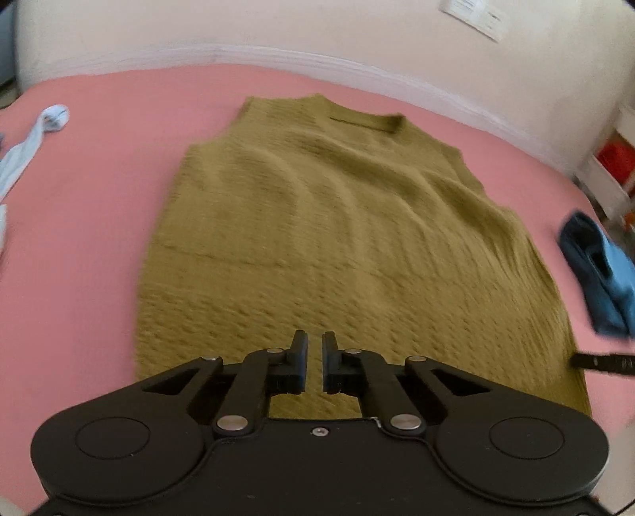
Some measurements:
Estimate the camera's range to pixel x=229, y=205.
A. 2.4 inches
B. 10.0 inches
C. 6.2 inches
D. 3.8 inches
B. 10.0 inches
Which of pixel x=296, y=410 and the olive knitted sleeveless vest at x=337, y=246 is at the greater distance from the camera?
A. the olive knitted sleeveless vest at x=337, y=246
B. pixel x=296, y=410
A. the olive knitted sleeveless vest at x=337, y=246
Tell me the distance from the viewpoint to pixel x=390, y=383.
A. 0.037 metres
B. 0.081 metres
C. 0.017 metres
B. 0.081 metres
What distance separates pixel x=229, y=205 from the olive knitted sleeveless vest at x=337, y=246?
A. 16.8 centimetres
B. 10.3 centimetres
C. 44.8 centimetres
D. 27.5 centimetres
B. 10.3 centimetres
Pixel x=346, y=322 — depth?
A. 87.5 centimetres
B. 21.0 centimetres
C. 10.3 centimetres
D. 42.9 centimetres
B. 21.0 centimetres
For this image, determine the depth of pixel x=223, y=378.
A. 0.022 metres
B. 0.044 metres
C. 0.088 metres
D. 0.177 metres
C. 0.088 metres
